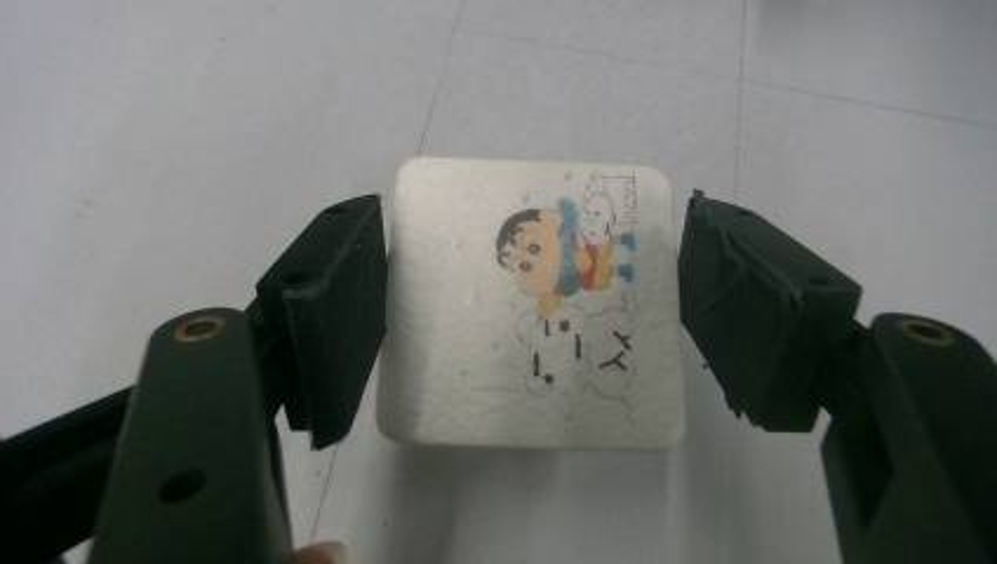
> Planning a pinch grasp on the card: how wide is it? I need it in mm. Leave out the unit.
51
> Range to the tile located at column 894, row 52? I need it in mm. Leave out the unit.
167
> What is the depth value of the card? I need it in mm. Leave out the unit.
87
